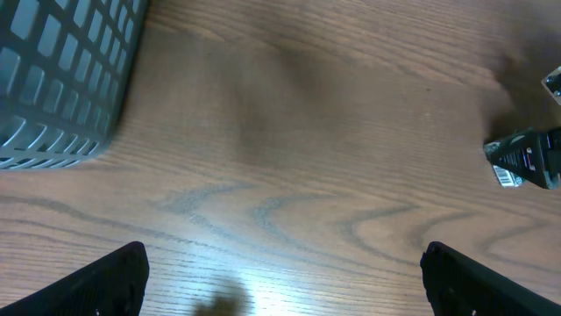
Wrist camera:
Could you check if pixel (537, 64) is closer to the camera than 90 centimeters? Yep
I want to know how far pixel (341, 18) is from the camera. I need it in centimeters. 39.8 centimeters
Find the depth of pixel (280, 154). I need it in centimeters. 36.4 centimeters
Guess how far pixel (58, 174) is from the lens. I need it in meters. 0.333 meters
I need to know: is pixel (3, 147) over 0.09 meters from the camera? Yep
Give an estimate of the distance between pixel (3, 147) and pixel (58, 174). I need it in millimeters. 174 millimeters
